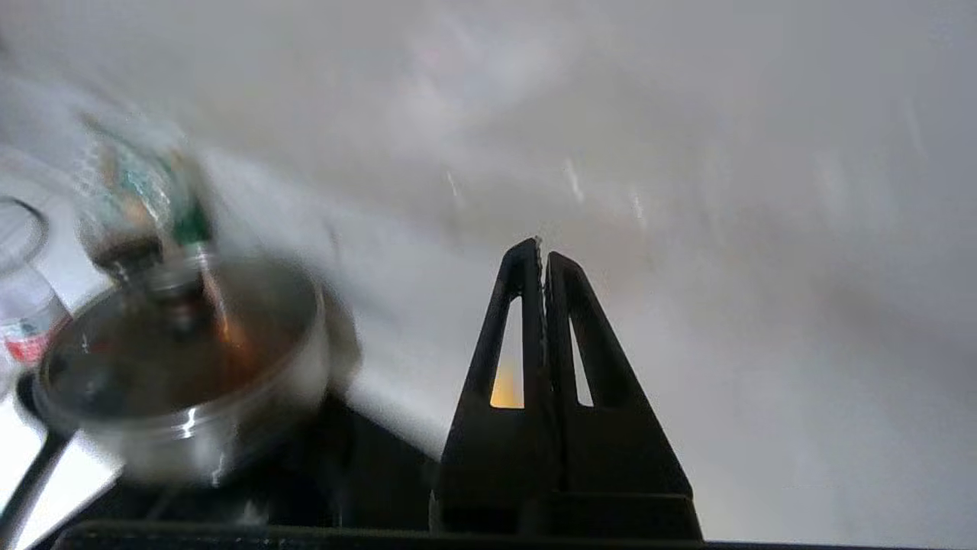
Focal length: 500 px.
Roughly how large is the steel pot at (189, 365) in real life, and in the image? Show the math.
True size ≈ 22.5 cm
Edge pixels: (133, 285), (255, 457)
Apparent size = √((255 - 133)² + (457 - 285)²) = 211 px
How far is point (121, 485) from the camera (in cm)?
49.6
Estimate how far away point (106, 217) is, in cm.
63.7
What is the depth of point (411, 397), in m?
0.559
